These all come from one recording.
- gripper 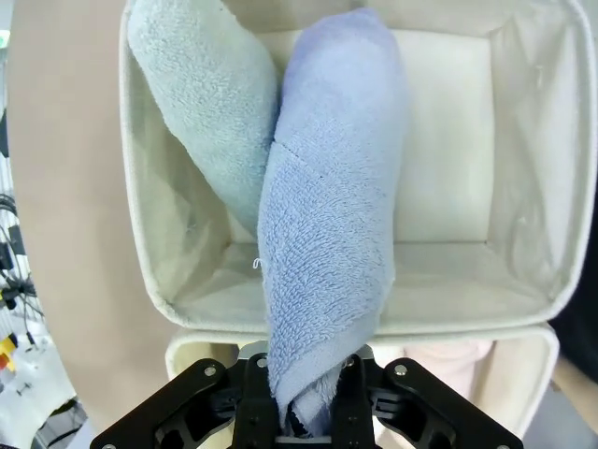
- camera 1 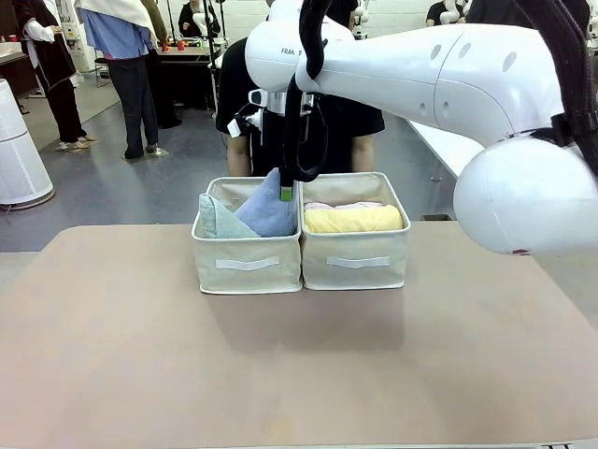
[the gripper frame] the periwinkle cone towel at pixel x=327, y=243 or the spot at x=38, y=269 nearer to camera It looks like the periwinkle cone towel at pixel x=327, y=243 is nearer.
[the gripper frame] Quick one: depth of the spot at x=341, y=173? It's roughly 12.0 cm from the lens.
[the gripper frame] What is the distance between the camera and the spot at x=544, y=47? It's about 16.5 cm away.
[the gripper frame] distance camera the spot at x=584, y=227 Estimated at 16.2 cm.
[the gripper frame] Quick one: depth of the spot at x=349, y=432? It's 7.3 cm away.
